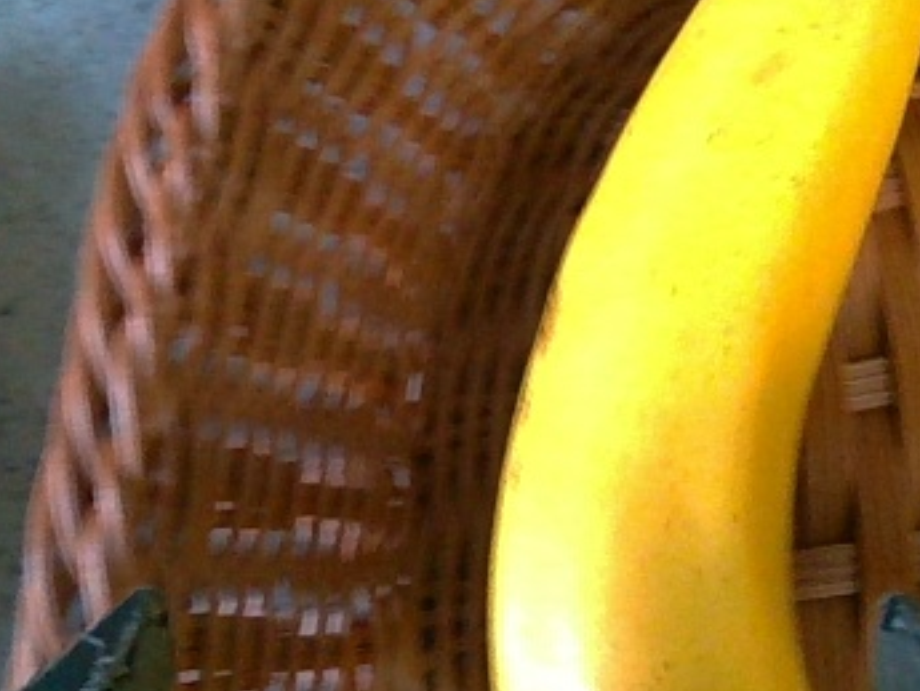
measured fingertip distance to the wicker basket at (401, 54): 10.8 cm.
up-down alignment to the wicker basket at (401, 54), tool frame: Up: 2.9 cm.
